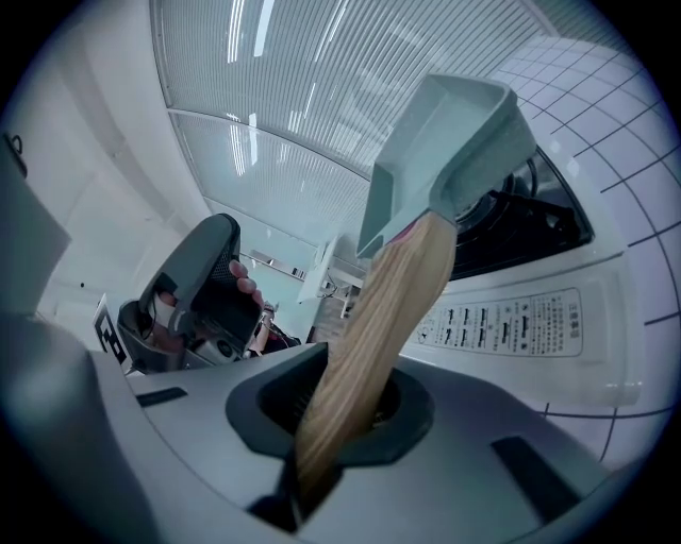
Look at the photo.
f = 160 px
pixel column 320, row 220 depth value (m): 1.37
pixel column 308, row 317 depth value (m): 3.62
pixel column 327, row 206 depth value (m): 1.18
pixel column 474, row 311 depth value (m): 0.10
